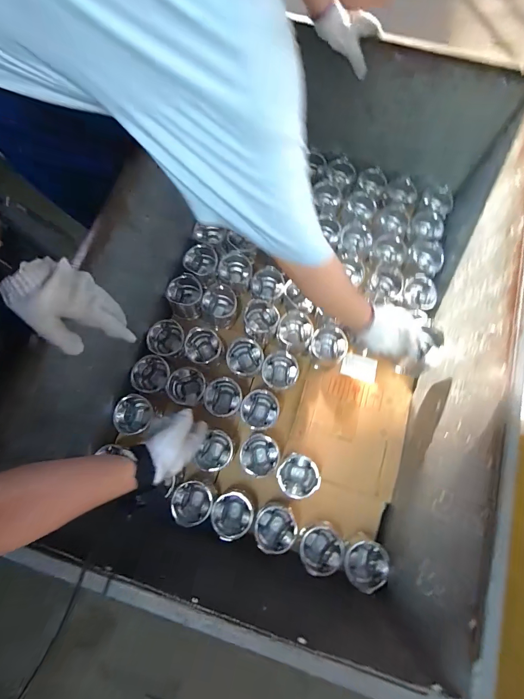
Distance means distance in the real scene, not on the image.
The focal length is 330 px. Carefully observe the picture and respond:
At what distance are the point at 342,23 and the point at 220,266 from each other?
56.6 centimetres

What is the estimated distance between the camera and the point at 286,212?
0.420 metres

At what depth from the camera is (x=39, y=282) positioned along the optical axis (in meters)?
0.389

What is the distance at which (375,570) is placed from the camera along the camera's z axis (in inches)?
28.02

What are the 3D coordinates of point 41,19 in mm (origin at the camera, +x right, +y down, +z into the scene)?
(-236, -353, 358)

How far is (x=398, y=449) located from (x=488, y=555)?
1.231 ft

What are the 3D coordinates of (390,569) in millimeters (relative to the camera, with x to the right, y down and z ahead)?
(265, 451, 684)

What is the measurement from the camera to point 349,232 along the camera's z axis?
932mm

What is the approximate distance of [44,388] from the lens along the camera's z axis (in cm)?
52.9

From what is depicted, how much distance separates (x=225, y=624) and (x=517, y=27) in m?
2.794

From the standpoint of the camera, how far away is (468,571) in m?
0.465

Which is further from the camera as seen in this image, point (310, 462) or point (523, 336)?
point (310, 462)

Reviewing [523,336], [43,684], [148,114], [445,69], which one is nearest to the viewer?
[148,114]

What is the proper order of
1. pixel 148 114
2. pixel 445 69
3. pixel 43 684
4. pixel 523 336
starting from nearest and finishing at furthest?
pixel 148 114
pixel 523 336
pixel 445 69
pixel 43 684

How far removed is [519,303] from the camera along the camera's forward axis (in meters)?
0.513

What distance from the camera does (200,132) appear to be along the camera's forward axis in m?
0.382

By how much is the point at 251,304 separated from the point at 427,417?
1.681ft

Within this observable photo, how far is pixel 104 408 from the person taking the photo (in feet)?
2.386

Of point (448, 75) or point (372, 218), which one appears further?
point (372, 218)

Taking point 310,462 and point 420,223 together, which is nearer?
point 310,462

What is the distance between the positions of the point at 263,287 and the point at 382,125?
516 millimetres

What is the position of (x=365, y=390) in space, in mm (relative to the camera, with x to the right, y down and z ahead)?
(268, 105, 856)

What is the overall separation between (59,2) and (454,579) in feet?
2.787
